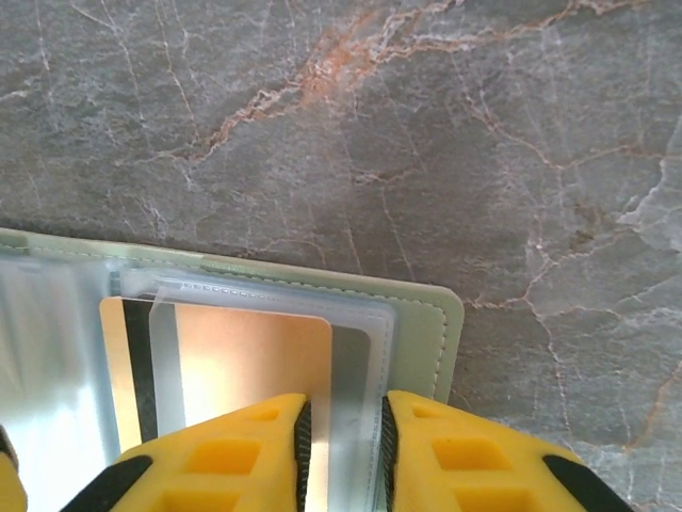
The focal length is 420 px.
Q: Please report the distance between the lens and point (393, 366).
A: 0.091 m
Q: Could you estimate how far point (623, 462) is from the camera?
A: 0.092 m
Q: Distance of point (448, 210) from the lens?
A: 0.083 m
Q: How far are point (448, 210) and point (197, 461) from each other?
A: 0.063 m
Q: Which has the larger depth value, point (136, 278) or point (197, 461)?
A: point (136, 278)
